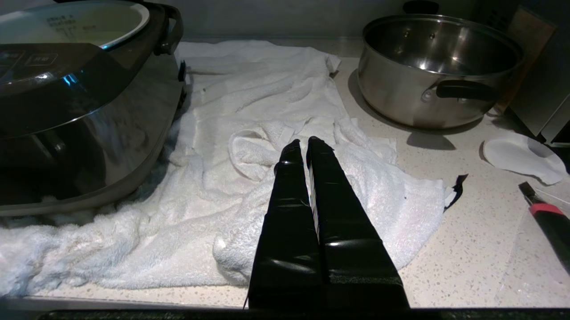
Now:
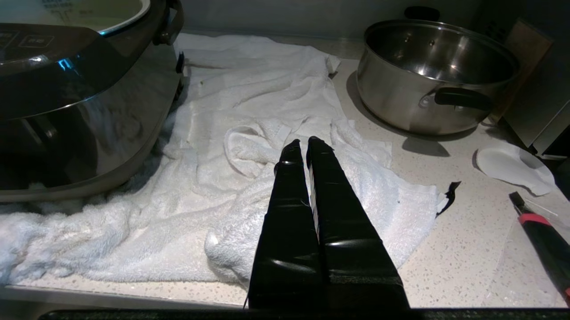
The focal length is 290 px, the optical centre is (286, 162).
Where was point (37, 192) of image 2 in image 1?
[49, 205]
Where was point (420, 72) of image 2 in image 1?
[421, 66]
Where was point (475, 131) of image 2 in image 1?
[481, 123]
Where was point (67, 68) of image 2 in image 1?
[72, 83]
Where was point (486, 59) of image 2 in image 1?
[488, 49]
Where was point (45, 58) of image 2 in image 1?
[50, 75]
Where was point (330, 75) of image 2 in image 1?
[331, 75]
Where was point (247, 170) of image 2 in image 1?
[252, 174]
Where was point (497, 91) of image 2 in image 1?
[500, 81]
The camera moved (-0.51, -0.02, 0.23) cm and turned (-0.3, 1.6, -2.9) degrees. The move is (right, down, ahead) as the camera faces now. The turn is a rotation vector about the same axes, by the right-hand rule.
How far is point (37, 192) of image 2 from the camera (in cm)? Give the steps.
In image 1: (49, 205)
Lens distortion: small
Without the rotation = (49, 205) rotated by (0.3, -1.6, 2.9) degrees = (33, 192)
Disparity in x = 33 - 37 = -4 px, too small to triangulate
Estimated depth ≈ 30.7 cm
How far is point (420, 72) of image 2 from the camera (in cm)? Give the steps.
In image 1: (421, 66)
Lens distortion: small
Without the rotation = (421, 66) rotated by (0.3, -1.6, 2.9) degrees = (416, 72)
Disparity in x = 416 - 420 = -4 px, too small to triangulate
Estimated depth ≈ 59.3 cm
